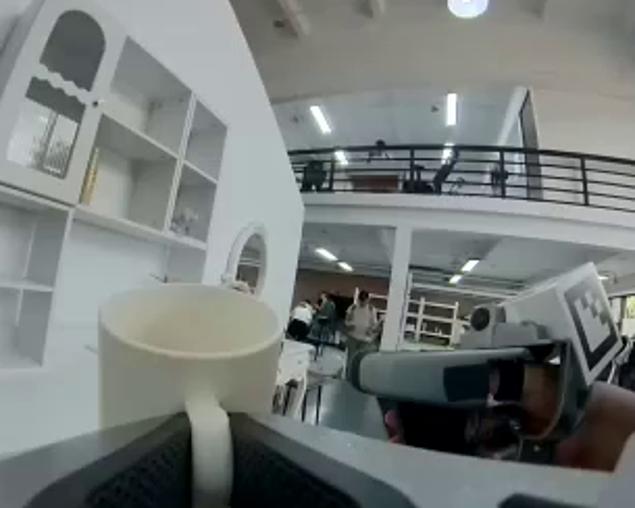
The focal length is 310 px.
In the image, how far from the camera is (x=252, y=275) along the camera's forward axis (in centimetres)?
246.1

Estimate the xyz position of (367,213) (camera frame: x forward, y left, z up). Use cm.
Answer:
(508.2, -78.1, 62.4)

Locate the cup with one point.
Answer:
[184, 346]

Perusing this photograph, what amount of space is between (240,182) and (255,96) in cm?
70.8

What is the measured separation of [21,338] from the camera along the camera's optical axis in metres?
0.666

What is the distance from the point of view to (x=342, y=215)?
16.993 feet

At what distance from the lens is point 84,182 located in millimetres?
786

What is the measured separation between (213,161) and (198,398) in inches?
57.90

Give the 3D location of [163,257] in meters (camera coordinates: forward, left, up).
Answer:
(1.398, 0.739, -0.012)

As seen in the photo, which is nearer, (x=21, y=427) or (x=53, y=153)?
(x=21, y=427)

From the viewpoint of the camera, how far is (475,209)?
4.627m

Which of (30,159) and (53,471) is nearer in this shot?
(53,471)

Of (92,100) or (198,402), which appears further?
(92,100)

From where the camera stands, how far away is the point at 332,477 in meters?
0.074

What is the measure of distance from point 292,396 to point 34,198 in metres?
2.259

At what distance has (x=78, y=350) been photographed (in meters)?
0.899

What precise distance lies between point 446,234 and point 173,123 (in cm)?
454.1

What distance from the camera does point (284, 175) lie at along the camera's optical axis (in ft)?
9.081
